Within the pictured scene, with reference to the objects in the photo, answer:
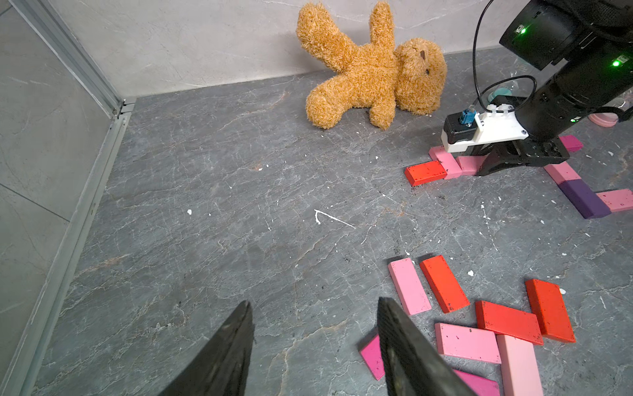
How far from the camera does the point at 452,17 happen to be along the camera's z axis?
1.864ft

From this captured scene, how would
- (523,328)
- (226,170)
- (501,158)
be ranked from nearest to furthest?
(523,328), (501,158), (226,170)

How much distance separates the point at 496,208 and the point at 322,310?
0.30 meters

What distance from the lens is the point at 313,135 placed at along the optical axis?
0.43 meters

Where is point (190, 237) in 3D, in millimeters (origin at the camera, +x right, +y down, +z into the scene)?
(-185, 66, 325)

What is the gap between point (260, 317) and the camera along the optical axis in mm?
268

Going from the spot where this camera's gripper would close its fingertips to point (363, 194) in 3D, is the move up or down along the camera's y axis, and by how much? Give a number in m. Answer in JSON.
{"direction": "up", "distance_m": 0.042}

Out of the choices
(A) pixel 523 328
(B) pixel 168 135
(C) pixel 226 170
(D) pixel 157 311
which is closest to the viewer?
(A) pixel 523 328

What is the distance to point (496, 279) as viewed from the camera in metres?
0.28

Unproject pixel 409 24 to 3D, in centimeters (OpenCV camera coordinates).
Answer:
(23.5, -38.8, 55.7)

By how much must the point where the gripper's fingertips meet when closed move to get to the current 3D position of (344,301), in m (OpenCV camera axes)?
(0.036, 0.080, 0.180)

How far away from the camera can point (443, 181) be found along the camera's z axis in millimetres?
370

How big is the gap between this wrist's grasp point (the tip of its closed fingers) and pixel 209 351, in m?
0.04

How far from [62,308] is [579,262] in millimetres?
668

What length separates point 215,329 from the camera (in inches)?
10.31

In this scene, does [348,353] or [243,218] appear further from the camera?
[243,218]

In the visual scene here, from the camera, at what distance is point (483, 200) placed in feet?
1.14

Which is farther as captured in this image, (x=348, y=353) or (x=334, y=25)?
(x=334, y=25)

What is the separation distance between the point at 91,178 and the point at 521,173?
0.80 metres

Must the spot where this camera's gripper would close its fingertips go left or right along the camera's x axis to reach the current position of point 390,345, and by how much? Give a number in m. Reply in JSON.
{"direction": "right", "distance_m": 0.026}

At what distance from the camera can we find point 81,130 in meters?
0.45

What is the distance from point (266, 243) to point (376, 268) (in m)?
0.16

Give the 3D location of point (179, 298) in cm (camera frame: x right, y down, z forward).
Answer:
(-17.4, 13.0, 28.1)

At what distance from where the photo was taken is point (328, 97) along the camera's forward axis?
0.38 metres

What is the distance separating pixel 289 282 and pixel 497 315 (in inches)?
9.68

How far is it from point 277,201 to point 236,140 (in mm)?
161

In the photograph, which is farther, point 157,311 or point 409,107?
point 409,107
